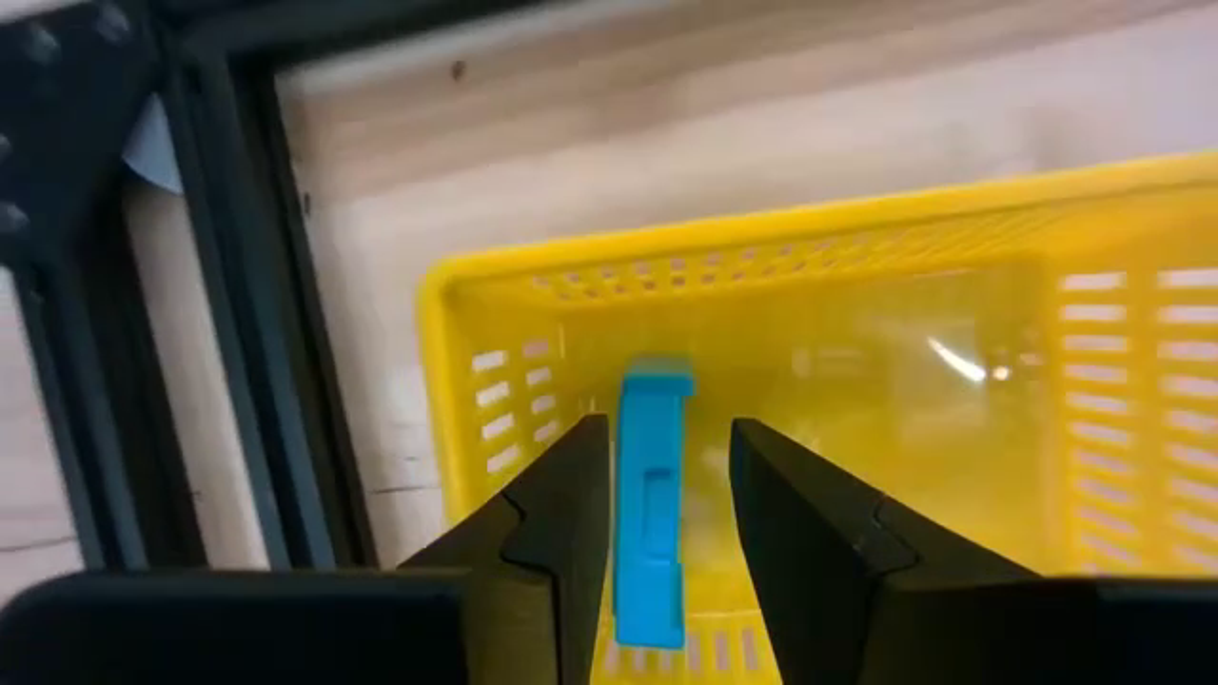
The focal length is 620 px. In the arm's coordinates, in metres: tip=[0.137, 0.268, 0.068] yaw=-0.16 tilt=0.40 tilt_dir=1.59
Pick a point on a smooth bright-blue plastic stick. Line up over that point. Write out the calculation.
Smooth bright-blue plastic stick: pixel (649, 499)
Spot straight below the gripper: (669, 443)
Error right in the image ≈ -0.004 m
Error up in the image ≈ -0.012 m
Image right, in the arm's axes = (cos(yaw), sin(yaw)) = (cos(-0.16), sin(-0.16)) = (0.987, -0.159)
Image up, in the arm's axes = (-sin(yaw), cos(yaw)) = (0.159, 0.987)
Move = error right * image right + error up * image up = -0.004 * (0.987, -0.159) + (-0.012) * (0.159, 0.987) = (-0.006, -0.011) m
Goal = tip + move = (0.137, 0.268) + (-0.006, -0.011) = (0.131, 0.257) m
Distance to move = sqrt((-0.006)^2 + (-0.011)^2) = 0.013 m
Lined up to begin with (within 0.02 m)? 0.013 < 0.02, so yes
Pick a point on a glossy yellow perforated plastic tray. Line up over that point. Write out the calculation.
Glossy yellow perforated plastic tray: pixel (990, 286)
Spot straight below the gripper: (669, 443)
Error right in the image ≈ 0.080 m
Error up in the image ≈ 0.036 m
Image right, in the arm's axes = (cos(yaw), sin(yaw)) = (cos(-0.16), sin(-0.16)) = (0.987, -0.159)
Image up, in the arm's axes = (-sin(yaw), cos(yaw)) = (0.159, 0.987)
Move = error right * image right + error up * image up = 0.080 * (0.987, -0.159) + 0.036 * (0.159, 0.987) = (0.085, 0.023) m
Goal = tip + move = (0.137, 0.268) + (0.085, 0.023) = (0.222, 0.291) m
Distance to move = sqrt(0.085^2 + 0.023^2) = 0.088 m
Lined up to begin with (within 0.02 m)? 0.088 >= 0.02, so no
